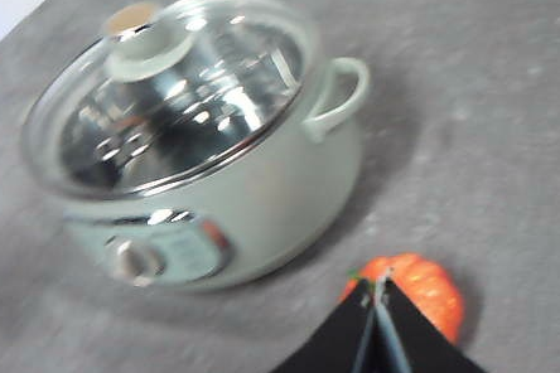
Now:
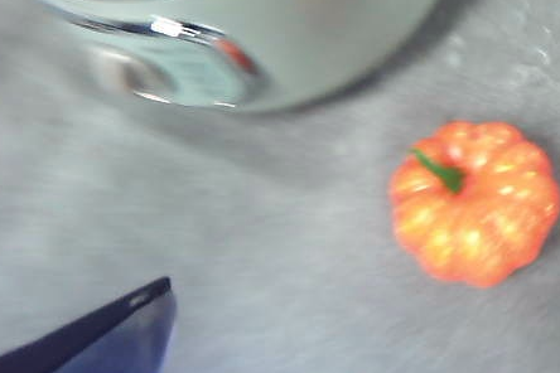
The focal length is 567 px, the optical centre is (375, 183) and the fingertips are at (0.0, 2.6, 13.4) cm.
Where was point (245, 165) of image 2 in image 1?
[221, 333]
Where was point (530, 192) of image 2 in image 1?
[435, 291]
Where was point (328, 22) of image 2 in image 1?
[277, 203]
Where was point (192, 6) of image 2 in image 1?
[181, 198]
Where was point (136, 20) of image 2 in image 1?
[139, 213]
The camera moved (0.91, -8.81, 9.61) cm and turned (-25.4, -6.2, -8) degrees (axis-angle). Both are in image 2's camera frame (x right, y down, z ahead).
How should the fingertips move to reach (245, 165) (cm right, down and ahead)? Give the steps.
Same point in image 1: (221, 333)
Lens distortion: small
With the camera's turn undone = (221, 333) rotated by (25.4, 6.2, 8) degrees = (286, 59)
Shift in y = 59 - 165 = -106 px
Pixels from centre = 59 - 183 = -124 px
Depth = (focal length * move down - pixels from centre * move ahead) / shift = (567 * (-8.81) - (-124) * 9.61) / (-106) = (-4995.27 - (-1191.64)) / (-106) = -3803.63 / (-106) = 35.9 cm
Right of the camera = (x - centre x) * depth / focal length = (245 - 375) * 35.9 / 567 = -8.2 cm
Down from the camera = (y - centre y) * depth / focal length = (165 - 183) * 35.9 / 567 = -1.1 cm
Offset = (right, down, depth) - fingertips = (-8.2, -1.1, 35.9) - (0.0, 2.6, 13.4) = (-8.2, -3.7, 22.5) cm
Between the fingers? no
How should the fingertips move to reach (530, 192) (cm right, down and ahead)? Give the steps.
Same point in image 1: (435, 291)
Lens distortion: small
With the camera's turn undone = (435, 291) rotated by (25.4, 6.2, 8) degrees = (502, 48)
Shift in y = 48 - 192 = -144 px
Pixels from centre = 48 - 183 = -135 px
Depth = (focal length * move down - pixels from centre * move ahead) / shift = (567 * (-8.81) - (-135) * 9.61) / (-144) = (-4995.27 - (-1297.35)) / (-144) = -3697.92 / (-144) = 25.7 cm
Right of the camera = (x - centre x) * depth / focal length = (530 - 375) * 25.7 / 567 = 7.0 cm
Down from the camera = (y - centre y) * depth / focal length = (192 - 183) * 25.7 / 567 = 0.4 cm
Offset = (right, down, depth) - fingertips = (7.0, 0.4, 25.7) - (0.0, 2.6, 13.4) = (7.0, -2.2, 12.3) cm
Between the fingers? no
